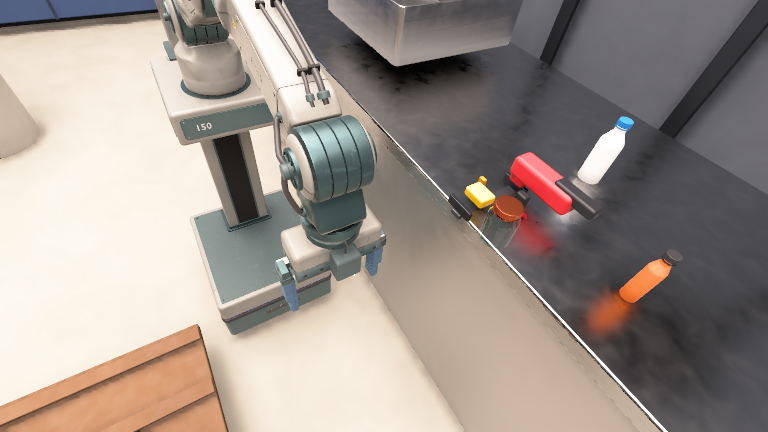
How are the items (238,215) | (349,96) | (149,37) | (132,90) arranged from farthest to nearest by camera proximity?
(149,37), (132,90), (238,215), (349,96)

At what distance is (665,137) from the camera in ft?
3.765

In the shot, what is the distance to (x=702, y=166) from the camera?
3.474 feet

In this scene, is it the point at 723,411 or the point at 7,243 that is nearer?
the point at 723,411

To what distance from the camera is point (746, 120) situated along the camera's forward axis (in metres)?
1.161

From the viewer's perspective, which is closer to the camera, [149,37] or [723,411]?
[723,411]

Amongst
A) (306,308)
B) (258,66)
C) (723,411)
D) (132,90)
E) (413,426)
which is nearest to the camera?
(258,66)

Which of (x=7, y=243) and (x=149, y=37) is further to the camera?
(x=149, y=37)

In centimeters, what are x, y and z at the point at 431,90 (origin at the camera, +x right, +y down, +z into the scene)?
(16.0, -42.2, 121.4)

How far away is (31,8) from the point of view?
283.2cm

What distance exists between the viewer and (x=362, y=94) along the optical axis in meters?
1.158

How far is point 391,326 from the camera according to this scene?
154.4 cm

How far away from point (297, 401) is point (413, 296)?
0.574m

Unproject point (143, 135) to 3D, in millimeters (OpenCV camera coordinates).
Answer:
(-1484, -497, 2230)

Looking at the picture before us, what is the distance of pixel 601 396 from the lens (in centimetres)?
68.1

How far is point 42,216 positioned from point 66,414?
113.6 centimetres

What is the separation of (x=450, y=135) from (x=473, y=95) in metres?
0.263

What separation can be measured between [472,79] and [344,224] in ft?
3.624

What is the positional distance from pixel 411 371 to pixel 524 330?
738 millimetres

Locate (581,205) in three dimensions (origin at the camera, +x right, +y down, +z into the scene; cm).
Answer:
(41.4, -2.2, 75.7)

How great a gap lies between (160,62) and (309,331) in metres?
1.075

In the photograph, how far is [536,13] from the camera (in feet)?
5.435

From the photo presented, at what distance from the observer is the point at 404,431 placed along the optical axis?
1.285 meters
